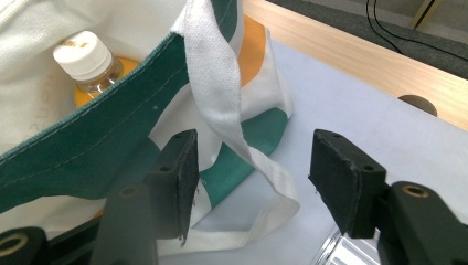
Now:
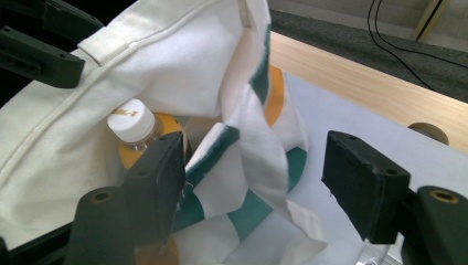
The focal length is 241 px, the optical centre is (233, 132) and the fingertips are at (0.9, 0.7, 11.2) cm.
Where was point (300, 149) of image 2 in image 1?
[280, 110]
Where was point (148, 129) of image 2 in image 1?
[102, 66]
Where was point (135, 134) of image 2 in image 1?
[85, 69]
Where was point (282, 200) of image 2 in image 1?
[235, 131]
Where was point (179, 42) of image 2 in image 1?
out of view
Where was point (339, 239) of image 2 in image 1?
[315, 207]
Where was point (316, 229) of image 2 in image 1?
[287, 186]
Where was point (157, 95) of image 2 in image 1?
[117, 34]
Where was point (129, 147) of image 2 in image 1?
[83, 88]
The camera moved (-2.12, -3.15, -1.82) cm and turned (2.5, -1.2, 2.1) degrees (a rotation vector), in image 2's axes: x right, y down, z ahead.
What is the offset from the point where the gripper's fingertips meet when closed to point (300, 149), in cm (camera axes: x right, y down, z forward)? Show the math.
In image 1: (280, 110)
Lens distortion: small
Without the rotation = (280, 110) rotated by (-2.5, 1.2, -2.1) degrees = (284, 119)
Parallax in y = 119 − 149 = -30 px
Pixels from centre = 119 − 132 = -13 px
Depth = (focal length × move down − pixels from centre × move ahead) / parallax = (241 × (-3.15) − (-13) × (-1.82)) / (-30) = (-759.15 − 23.66) / (-30) = -782.81 / (-30) = 26.1 cm
Right of the camera = (x − centre x) × depth / focal length = (300 − 233) × 26.1 / 241 = 7.3 cm
Down from the camera = (y − centre y) × depth / focal length = (149 − 132) × 26.1 / 241 = 1.8 cm
From the fingertips = (right, down, depth) − fingertips = (7.3, 1.8, 26.1) − (0.9, 0.7, 11.2) = (6.4, 1.1, 14.9) cm
Between the fingers? no
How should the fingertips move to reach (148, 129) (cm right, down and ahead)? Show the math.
In image 1: (102, 66)
Lens distortion: small
Without the rotation = (102, 66) rotated by (-2.5, 1.2, -2.1) degrees = (108, 82)
Parallax in y = 82 − 129 = -47 px
Pixels from centre = 82 − 132 = -50 px
Depth = (focal length × move down − pixels from centre × move ahead) / parallax = (241 × (-3.15) − (-50) × (-1.82)) / (-47) = (-759.15 − 91) / (-47) = -850.15 / (-47) = 18.1 cm
Right of the camera = (x − centre x) × depth / focal length = (148 − 233) × 18.1 / 241 = -6.4 cm
Down from the camera = (y − centre y) × depth / focal length = (129 − 132) × 18.1 / 241 = -0.2 cm
From the fingertips = (right, down, depth) − fingertips = (-6.4, -0.2, 18.1) − (0.9, 0.7, 11.2) = (-7.3, -0.9, 6.9) cm
Between the fingers? no
